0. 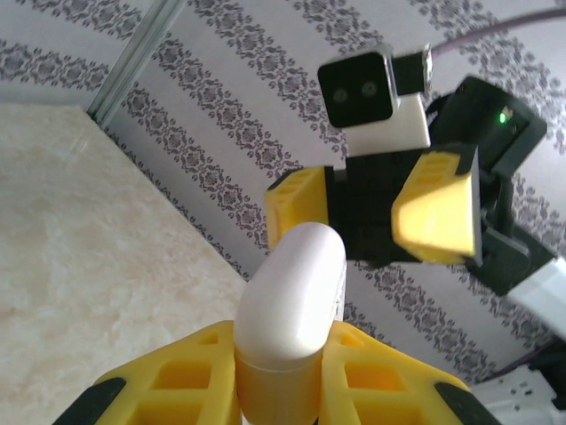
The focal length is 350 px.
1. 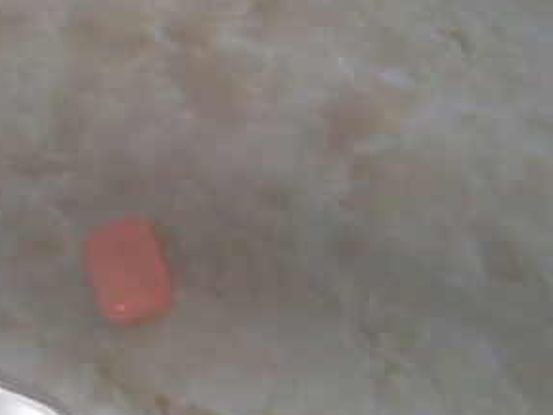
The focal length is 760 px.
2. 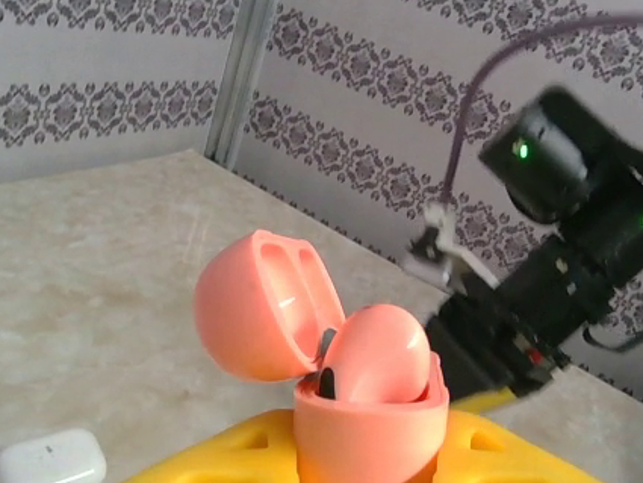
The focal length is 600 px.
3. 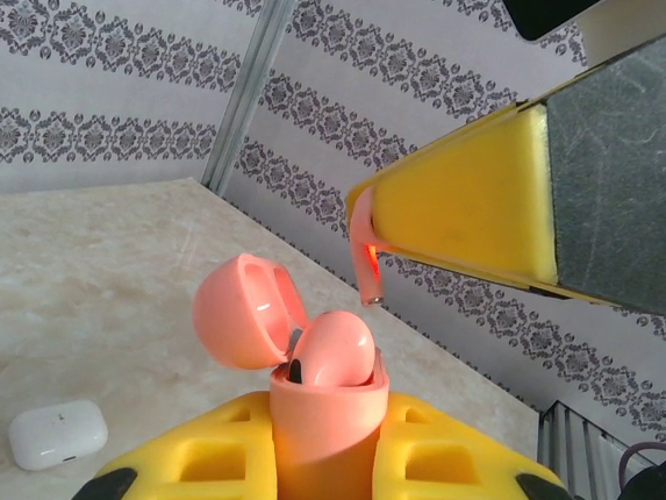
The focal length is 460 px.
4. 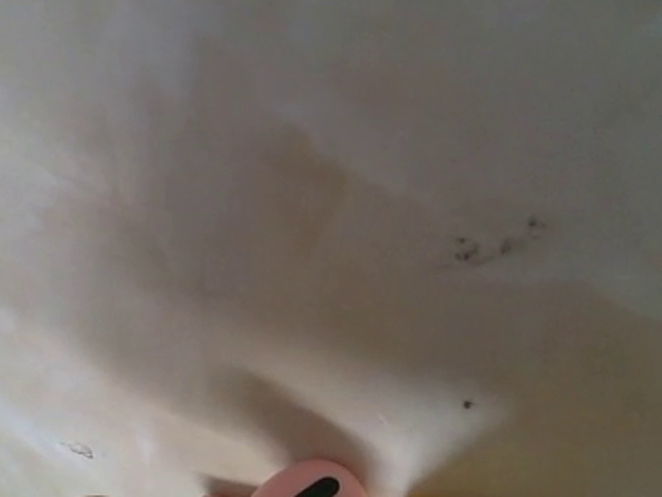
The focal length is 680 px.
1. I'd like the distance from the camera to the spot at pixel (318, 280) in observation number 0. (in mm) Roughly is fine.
82 millimeters.
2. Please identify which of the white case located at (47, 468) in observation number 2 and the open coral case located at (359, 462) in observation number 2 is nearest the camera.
The open coral case.
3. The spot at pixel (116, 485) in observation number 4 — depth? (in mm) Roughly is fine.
116 millimeters.
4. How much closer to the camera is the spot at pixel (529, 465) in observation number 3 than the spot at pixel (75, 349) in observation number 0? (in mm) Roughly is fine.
326 millimeters.
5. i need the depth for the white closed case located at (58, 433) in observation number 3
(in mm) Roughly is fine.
308 millimeters.
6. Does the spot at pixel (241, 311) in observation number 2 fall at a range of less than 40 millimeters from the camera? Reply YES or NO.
NO.
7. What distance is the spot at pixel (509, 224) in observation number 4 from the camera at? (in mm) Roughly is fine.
70 millimeters.
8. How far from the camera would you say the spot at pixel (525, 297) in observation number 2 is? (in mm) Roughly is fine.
367 millimeters.
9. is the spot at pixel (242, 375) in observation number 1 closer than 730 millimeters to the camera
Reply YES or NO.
YES.
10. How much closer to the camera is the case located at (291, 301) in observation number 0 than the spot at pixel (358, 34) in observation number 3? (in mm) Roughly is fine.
679 millimeters.
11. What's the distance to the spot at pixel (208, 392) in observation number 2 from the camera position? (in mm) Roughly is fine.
478 millimeters.
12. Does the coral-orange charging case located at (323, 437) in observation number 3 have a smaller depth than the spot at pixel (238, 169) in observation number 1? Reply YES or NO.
YES.
